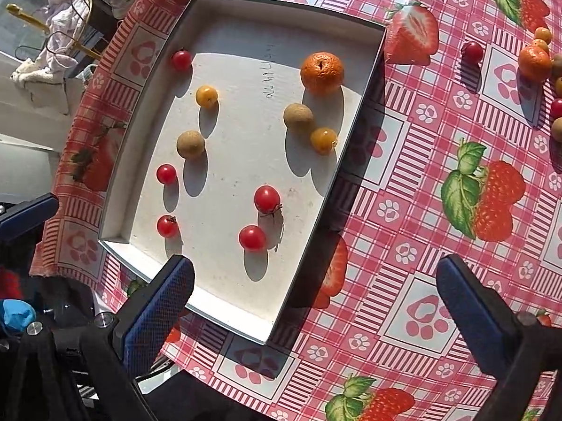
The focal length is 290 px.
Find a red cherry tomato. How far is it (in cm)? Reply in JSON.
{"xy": [265, 196], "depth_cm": 23.3}
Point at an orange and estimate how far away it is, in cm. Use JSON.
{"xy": [322, 72], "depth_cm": 22.3}
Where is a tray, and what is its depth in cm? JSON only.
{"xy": [249, 46], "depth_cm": 26.6}
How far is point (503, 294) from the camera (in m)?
0.22
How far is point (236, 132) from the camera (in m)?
0.26
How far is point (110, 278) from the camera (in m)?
0.27
